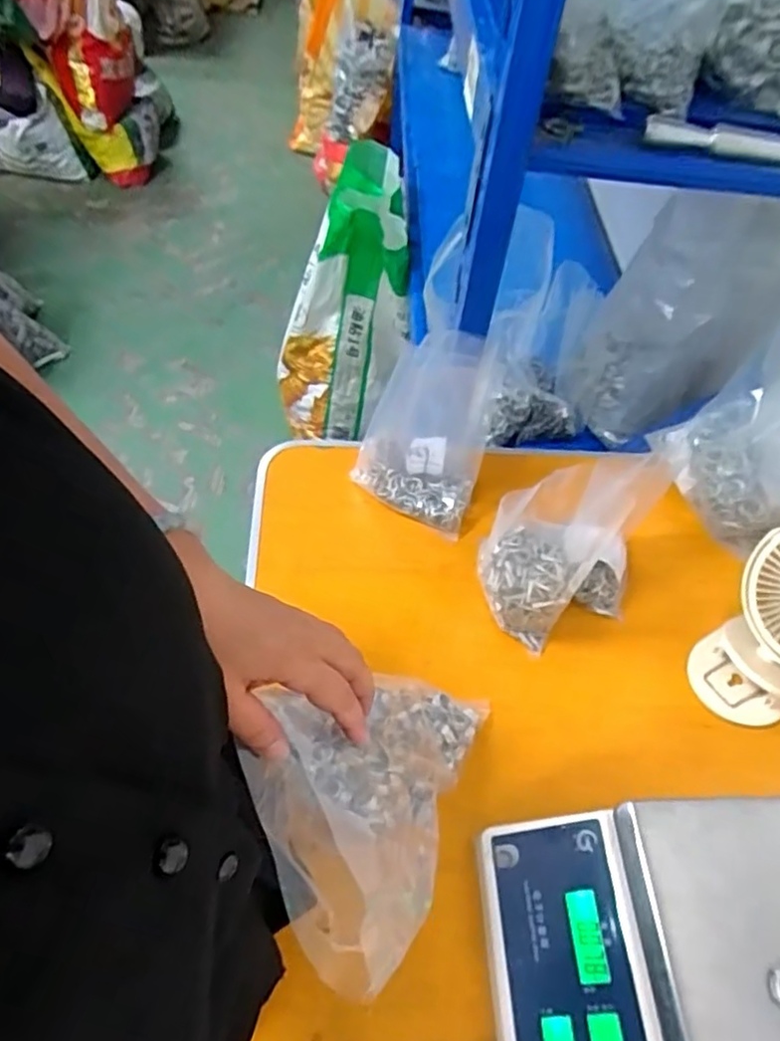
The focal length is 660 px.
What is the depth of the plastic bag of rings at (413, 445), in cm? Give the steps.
Edge pixels: (468, 334), (401, 515)
Physical size ~ 20.3 cm
Apparent size = sqrt((468 - 401)**2 + (515 - 334)**2) = 193 px
Depth = focal length * physical size / apparent size = 660 * 20.3 / 193 = 69.4 cm
